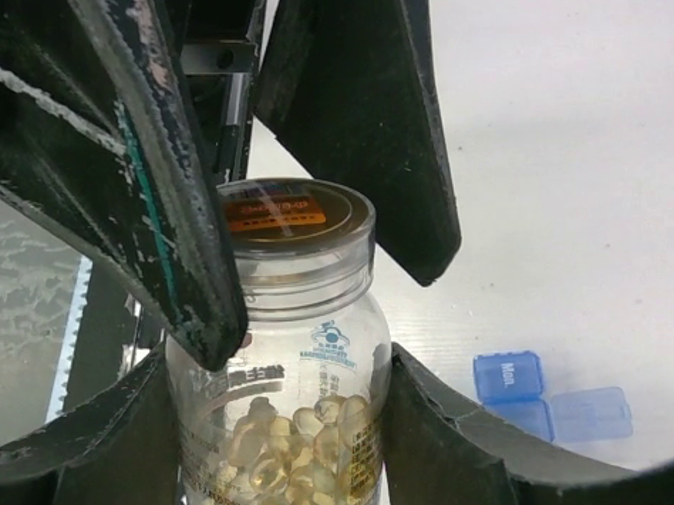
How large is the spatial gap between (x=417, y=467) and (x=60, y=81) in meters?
0.092

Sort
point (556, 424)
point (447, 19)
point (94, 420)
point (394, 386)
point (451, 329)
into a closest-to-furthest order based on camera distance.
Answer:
point (94, 420)
point (394, 386)
point (556, 424)
point (451, 329)
point (447, 19)

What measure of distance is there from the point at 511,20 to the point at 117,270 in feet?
1.579

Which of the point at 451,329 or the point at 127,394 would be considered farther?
the point at 451,329

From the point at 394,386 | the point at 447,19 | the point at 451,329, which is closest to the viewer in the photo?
the point at 394,386

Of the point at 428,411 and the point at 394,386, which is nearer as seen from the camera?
the point at 428,411

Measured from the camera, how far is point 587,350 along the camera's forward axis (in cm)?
36.2

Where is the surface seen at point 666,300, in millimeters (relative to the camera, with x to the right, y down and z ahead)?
(209, 31, 368)

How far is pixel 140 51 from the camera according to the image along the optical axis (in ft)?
0.251

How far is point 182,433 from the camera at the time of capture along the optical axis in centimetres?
10.7

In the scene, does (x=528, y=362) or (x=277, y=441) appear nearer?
(x=277, y=441)

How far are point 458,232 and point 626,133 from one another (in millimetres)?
360

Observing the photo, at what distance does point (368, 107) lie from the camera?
0.431 feet

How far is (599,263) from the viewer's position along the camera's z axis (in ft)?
1.266

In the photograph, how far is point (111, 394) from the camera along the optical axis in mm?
100

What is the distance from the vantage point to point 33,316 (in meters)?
0.442

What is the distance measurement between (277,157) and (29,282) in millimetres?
241

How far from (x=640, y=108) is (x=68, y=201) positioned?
441 millimetres

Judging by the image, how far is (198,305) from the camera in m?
0.082

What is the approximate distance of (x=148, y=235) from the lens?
0.278 ft

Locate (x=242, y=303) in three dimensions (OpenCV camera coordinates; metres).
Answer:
(-0.014, 0.008, 0.084)

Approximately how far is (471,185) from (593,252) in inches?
3.82

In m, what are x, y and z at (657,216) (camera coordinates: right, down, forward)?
(0.216, -0.023, 0.393)
